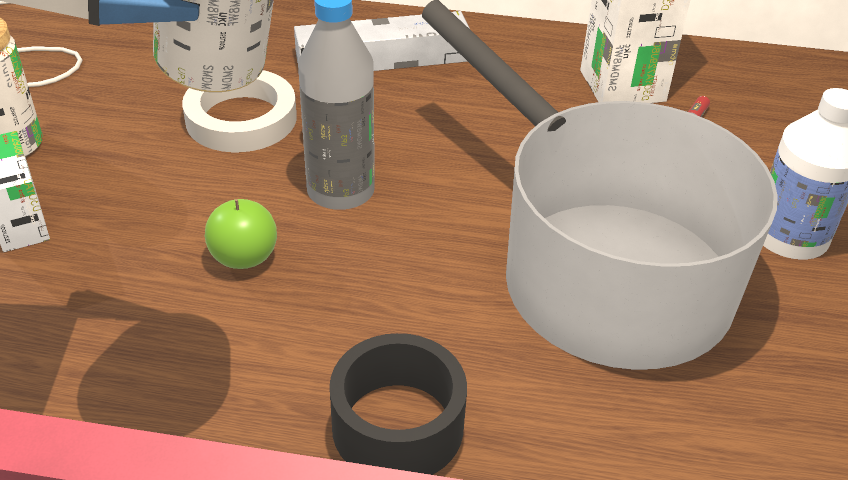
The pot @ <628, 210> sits 35.1 inches from the camera.
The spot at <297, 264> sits 32.8 inches from the camera.
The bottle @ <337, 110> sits 32.0 inches from the camera.
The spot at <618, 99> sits 39.8 inches from the camera.
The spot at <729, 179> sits 31.9 inches from the camera.
